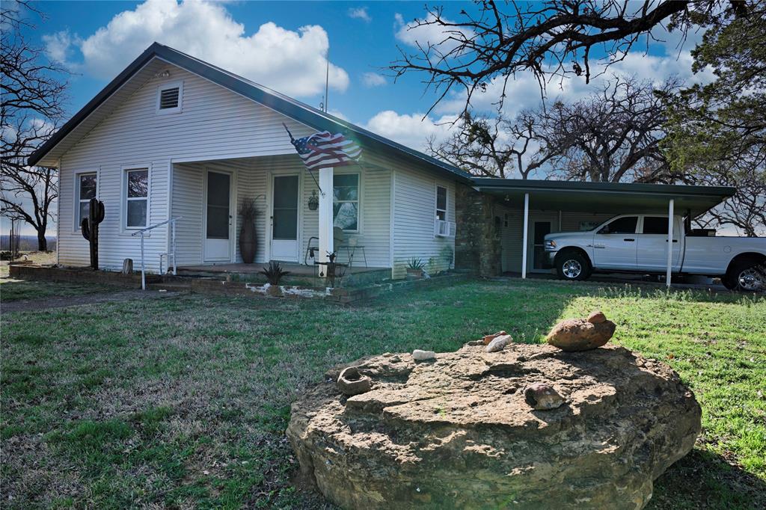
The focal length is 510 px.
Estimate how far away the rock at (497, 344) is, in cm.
360.0
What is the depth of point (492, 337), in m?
3.655
